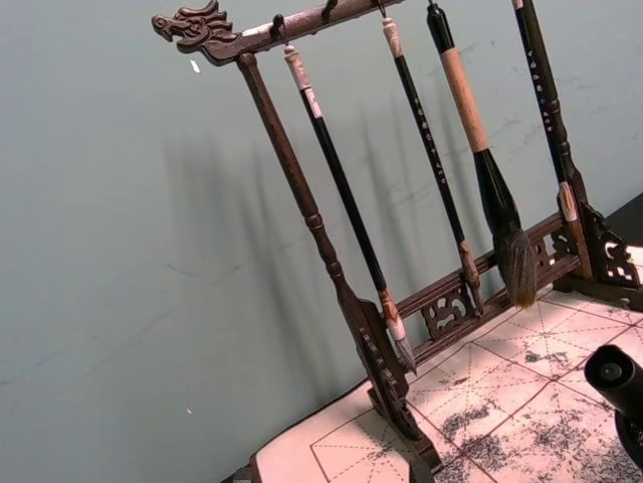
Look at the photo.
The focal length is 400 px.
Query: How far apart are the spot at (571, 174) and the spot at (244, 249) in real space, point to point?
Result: 9.8 inches
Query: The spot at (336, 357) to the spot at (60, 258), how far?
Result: 9.1 inches
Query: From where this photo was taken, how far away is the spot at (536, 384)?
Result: 9.6 inches
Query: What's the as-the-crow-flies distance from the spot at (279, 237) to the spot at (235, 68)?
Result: 5.4 inches
